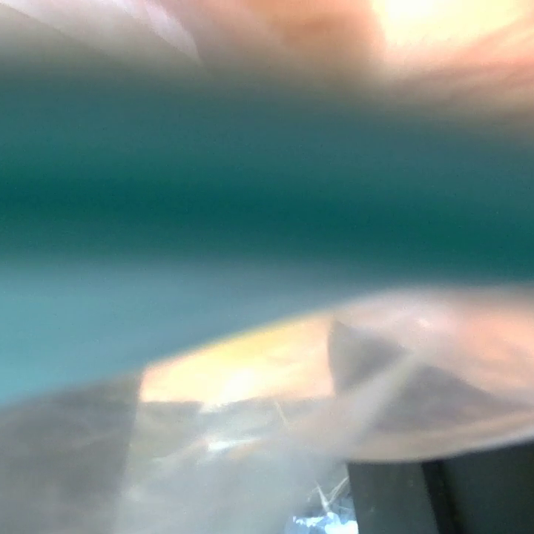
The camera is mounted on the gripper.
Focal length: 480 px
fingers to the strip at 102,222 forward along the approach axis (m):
0.063
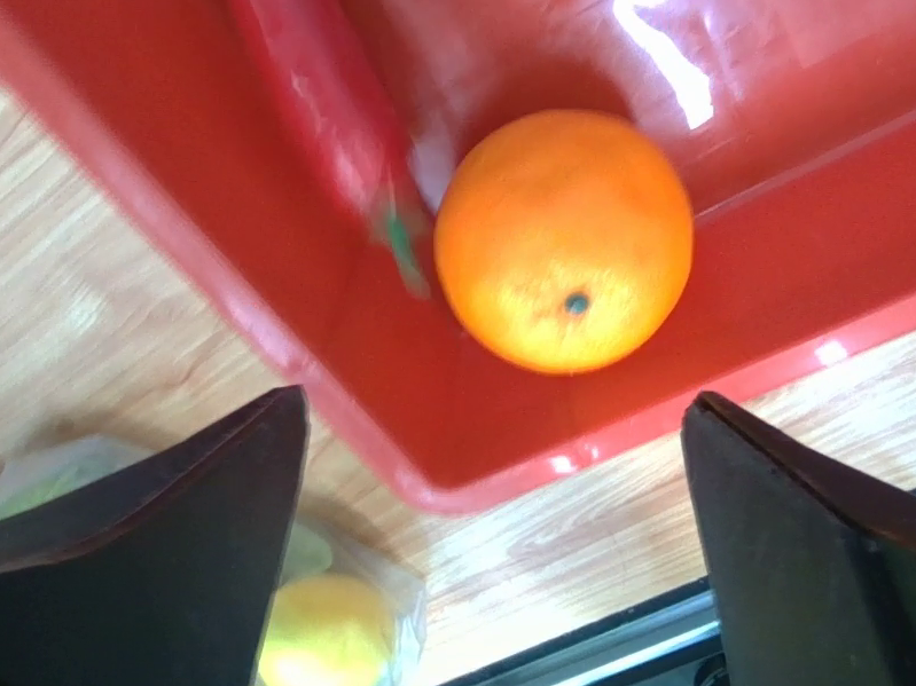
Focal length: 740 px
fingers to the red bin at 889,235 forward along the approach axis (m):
0.073
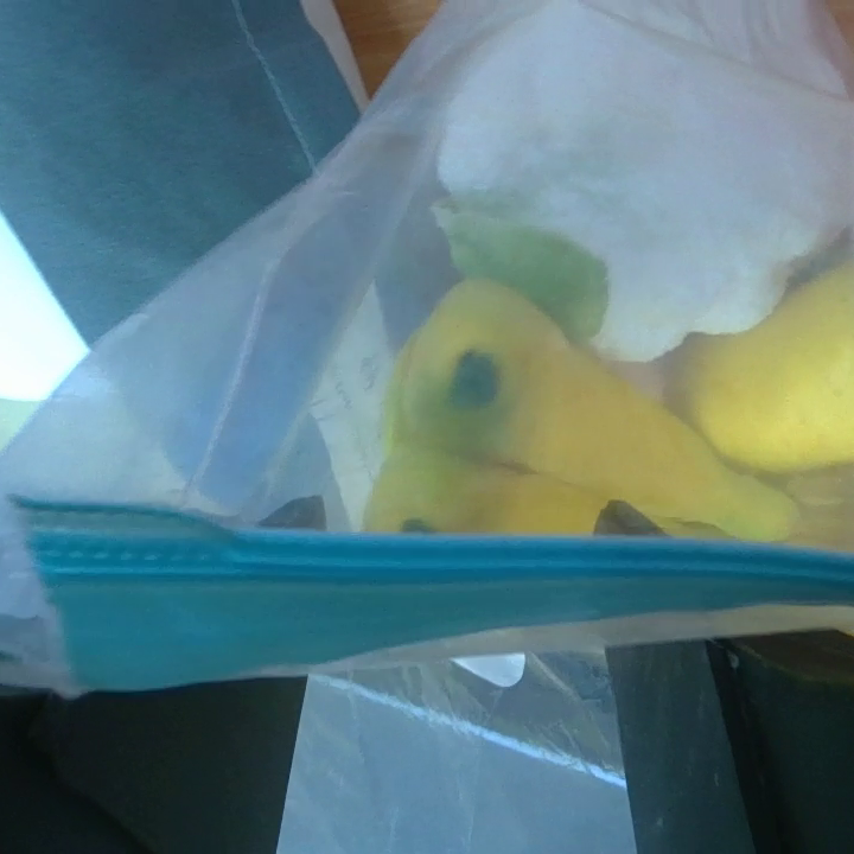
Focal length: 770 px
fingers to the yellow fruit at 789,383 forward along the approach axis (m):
0.058
